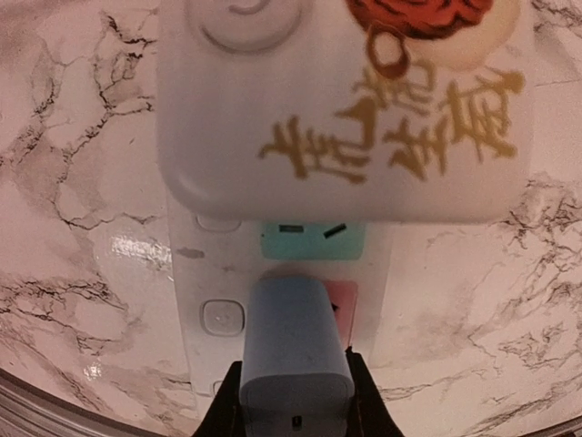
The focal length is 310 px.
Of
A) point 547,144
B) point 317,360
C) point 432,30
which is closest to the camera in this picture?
point 432,30

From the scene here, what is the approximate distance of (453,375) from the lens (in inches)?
6.33

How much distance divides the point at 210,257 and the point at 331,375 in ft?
0.186

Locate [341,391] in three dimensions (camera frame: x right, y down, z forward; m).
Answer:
(0.014, 0.042, 0.067)

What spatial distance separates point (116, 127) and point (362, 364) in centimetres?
13.1

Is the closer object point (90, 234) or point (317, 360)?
point (317, 360)

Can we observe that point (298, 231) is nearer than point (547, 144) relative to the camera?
Yes

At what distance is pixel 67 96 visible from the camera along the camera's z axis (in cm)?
11.4

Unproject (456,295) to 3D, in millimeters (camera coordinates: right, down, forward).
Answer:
(90, 41, 144)

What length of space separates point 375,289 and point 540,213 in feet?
0.367

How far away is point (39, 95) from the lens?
0.371ft

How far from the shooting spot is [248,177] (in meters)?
0.037

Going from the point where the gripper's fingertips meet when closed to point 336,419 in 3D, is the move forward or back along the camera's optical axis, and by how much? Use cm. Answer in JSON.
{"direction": "back", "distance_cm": 2.4}

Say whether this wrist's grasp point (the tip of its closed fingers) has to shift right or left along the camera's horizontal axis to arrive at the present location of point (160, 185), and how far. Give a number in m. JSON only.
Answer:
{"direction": "left", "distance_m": 0.054}

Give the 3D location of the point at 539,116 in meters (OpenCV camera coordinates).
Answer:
(0.130, -0.051, 0.117)

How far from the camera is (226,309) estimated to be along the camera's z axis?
0.358 ft

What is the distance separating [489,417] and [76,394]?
1.041 feet

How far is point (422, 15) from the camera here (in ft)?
0.101

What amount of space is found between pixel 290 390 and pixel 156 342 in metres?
0.112

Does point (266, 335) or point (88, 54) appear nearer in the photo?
point (266, 335)

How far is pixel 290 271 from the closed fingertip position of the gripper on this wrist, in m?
0.035

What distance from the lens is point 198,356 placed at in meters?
0.116

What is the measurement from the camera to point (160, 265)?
0.137 meters

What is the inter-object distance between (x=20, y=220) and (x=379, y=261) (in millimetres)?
181

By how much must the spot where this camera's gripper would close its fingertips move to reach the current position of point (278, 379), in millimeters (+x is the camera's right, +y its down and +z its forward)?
(-2, -15, -28)

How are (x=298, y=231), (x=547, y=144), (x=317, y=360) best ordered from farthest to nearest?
1. (x=547, y=144)
2. (x=298, y=231)
3. (x=317, y=360)

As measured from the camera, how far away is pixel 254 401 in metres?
0.067
